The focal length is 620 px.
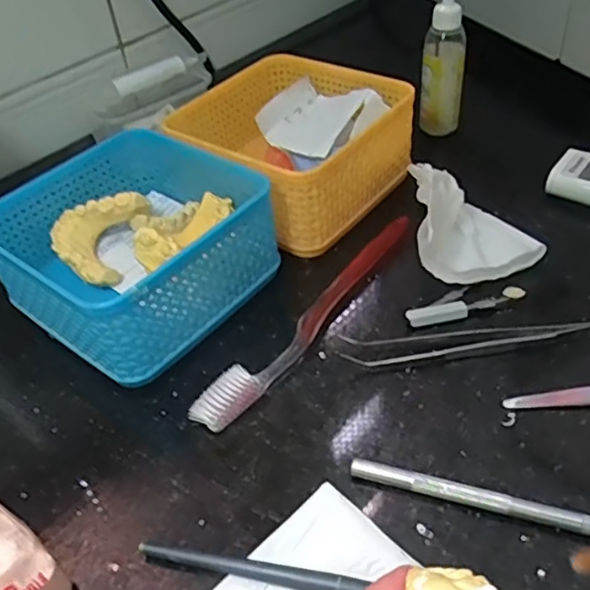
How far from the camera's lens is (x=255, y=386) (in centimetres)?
31.4

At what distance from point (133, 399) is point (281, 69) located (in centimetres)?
27.6

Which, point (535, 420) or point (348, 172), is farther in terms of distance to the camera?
point (348, 172)

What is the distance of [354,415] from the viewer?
0.996ft

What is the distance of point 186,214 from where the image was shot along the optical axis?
1.309 ft

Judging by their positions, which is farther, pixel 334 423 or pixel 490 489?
pixel 334 423

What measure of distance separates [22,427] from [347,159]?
0.235 meters

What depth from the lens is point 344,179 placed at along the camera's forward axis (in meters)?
0.378

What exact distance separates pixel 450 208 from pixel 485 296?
0.186ft

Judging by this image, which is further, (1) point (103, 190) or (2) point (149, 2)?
(2) point (149, 2)

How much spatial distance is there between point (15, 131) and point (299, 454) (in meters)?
0.386

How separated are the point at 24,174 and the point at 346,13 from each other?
0.484 metres

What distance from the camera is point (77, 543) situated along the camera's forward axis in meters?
0.271

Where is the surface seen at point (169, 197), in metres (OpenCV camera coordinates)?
(-0.086, -0.067, 0.427)

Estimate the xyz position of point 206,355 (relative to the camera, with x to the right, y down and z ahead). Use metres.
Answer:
(-0.049, 0.033, 0.340)

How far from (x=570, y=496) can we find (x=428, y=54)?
35.4cm

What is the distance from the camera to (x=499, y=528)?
258mm

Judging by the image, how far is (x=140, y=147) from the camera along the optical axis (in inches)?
15.72

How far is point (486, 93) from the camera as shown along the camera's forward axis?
65.6cm

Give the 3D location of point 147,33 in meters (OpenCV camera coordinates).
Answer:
(-0.136, -0.243, 0.573)

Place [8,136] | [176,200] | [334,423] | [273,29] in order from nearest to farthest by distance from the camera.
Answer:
[334,423] → [176,200] → [8,136] → [273,29]

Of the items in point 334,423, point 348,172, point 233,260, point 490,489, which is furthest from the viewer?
point 348,172

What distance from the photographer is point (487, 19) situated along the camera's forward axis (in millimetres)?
588
